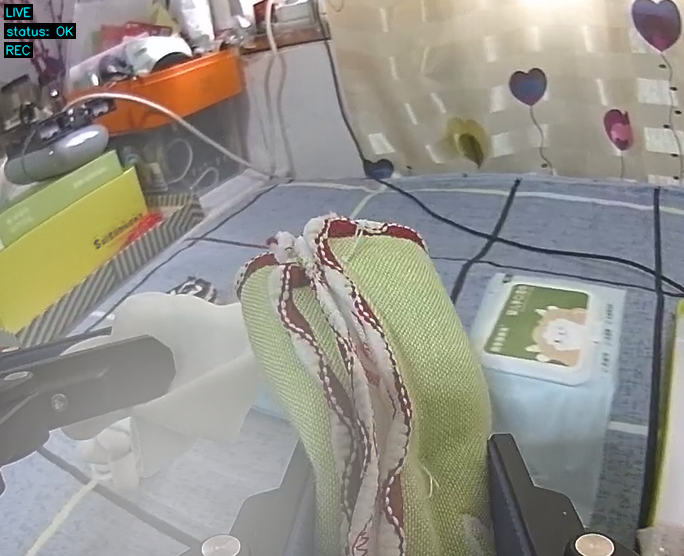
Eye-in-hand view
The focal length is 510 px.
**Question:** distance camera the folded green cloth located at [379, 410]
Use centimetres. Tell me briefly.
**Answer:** I'd estimate 9.6 cm.

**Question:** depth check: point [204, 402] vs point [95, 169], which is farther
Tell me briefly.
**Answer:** Point [95, 169] is the more distant one.

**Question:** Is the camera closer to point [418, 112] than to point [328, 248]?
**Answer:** Nope.

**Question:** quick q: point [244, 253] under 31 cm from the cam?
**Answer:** Nope.

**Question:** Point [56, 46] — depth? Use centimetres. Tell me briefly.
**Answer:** Roughly 83.2 cm.

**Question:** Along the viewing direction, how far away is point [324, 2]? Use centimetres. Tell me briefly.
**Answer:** It's 58.0 cm away.

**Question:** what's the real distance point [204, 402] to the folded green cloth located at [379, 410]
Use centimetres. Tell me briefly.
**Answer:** 7.0 cm or so.

